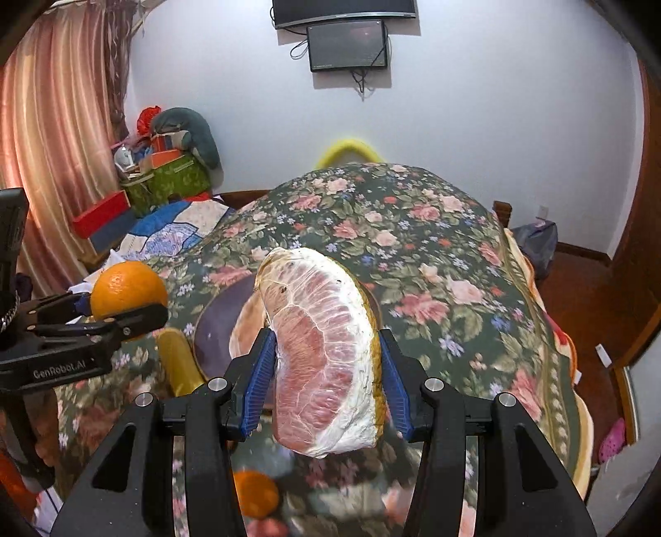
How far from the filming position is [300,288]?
12.4 cm

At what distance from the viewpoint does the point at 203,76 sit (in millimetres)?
1148

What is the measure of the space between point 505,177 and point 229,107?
1.713 meters

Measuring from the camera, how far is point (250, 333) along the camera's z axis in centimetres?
21.9

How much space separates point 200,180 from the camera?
1524mm

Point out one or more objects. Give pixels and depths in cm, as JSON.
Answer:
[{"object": "pomelo wedge", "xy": [322, 359], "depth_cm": 10.1}]

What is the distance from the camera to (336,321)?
0.107 m

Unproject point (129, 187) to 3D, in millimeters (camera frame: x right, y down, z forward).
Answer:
(-1277, -573, 1259)

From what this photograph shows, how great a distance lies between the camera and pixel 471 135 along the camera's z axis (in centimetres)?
105.4

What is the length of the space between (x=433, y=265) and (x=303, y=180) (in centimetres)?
41.4

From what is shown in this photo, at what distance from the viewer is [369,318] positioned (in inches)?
4.30

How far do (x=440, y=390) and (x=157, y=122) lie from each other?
1.958 metres

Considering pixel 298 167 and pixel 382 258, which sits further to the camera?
pixel 298 167

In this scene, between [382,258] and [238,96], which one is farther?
[238,96]

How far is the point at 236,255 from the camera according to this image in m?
0.388

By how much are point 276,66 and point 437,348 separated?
154.4 cm

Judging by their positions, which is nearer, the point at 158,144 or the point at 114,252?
the point at 114,252

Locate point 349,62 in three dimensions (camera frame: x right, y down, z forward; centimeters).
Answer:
(13.0, -104.0, 93.0)
